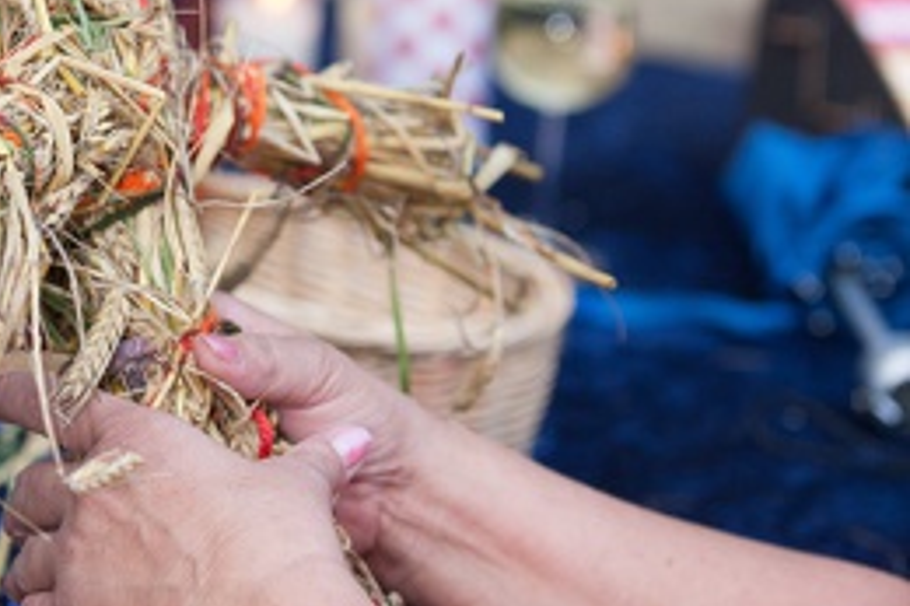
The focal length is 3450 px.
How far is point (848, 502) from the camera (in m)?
2.022
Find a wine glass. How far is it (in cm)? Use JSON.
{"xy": [565, 15], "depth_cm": 233.5}
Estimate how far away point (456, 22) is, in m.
2.366
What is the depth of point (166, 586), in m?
1.541
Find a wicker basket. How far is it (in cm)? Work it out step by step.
Location: (435, 306)
Endpoints: (201, 211), (554, 373)
Span in pixels = √((554 − 201)² + (373 − 211)²) = 388 px
Physical span ≈ 21.3 cm
Depth = focal length × physical span ÷ span in pixels = 3450 × 21.3 ÷ 388 = 189.4 cm
